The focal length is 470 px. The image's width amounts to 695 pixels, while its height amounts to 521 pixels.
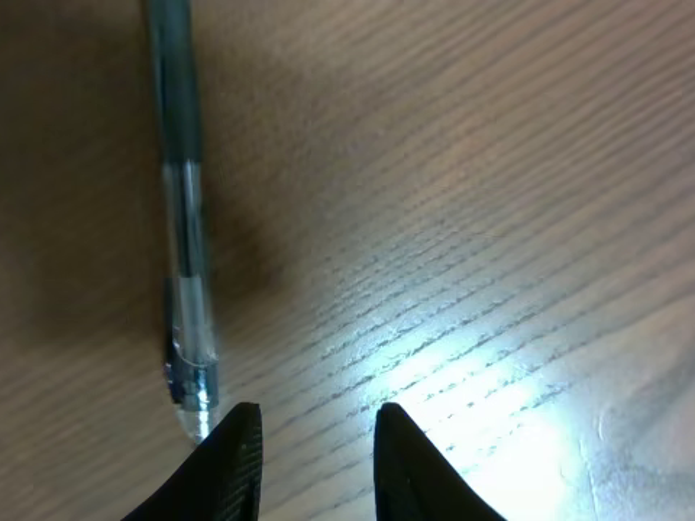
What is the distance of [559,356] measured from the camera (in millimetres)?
151

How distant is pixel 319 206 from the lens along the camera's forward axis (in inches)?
5.25

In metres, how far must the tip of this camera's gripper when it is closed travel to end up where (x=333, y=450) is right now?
0.055

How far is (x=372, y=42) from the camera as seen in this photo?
0.424 ft

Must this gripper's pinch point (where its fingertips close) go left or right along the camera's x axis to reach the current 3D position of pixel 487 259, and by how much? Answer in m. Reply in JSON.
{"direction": "right", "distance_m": 0.049}

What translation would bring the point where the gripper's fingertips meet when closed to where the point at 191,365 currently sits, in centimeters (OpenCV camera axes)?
(-3.8, -0.3, 3.9)

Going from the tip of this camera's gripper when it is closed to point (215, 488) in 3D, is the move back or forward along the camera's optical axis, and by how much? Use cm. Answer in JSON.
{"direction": "back", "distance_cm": 3.5}

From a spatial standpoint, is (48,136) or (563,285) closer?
(48,136)

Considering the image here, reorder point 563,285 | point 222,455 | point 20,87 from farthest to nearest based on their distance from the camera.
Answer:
point 563,285 → point 20,87 → point 222,455

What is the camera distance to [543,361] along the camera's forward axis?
5.90 inches

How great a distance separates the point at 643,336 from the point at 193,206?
14.4 centimetres

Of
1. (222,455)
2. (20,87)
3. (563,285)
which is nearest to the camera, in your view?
(222,455)

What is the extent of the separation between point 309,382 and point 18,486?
0.302ft

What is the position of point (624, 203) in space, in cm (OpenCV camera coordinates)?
(8.3, -1.7, 14.6)

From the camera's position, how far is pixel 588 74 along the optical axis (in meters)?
0.139

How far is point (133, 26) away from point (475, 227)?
10.9cm

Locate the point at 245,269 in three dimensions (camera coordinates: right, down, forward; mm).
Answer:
(-29, 3, 133)

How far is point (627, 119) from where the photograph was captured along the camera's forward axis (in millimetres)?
143

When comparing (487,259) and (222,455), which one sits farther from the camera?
(487,259)

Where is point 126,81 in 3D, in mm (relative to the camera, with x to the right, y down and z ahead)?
(-59, -48, 121)

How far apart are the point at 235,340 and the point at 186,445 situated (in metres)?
0.036

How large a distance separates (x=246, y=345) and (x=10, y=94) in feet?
0.304

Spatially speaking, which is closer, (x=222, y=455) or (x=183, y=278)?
(x=222, y=455)

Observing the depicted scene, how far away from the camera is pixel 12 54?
0.116 meters

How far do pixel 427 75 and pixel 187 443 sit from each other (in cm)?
12.8

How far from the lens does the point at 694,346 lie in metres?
0.157

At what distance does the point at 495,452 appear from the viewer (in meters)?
0.152
